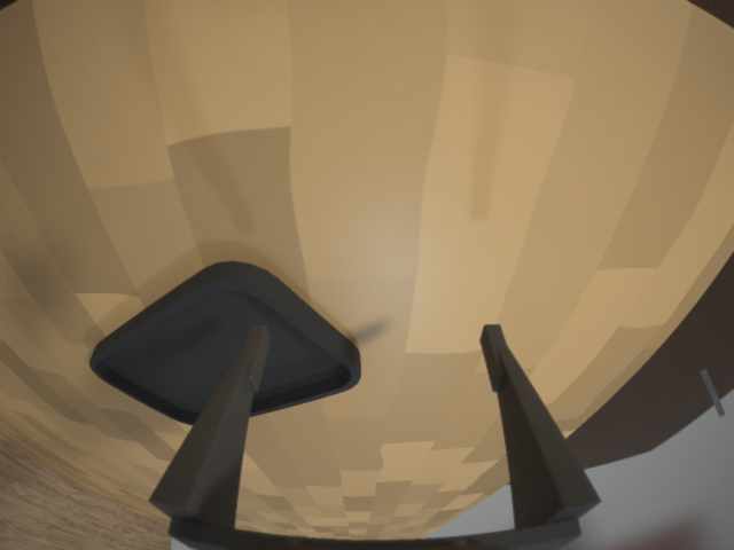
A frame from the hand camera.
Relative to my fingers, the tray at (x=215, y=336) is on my left.
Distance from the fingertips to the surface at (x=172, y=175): 10.0 centimetres.
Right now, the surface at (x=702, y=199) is 17.7 centimetres from the gripper tips.
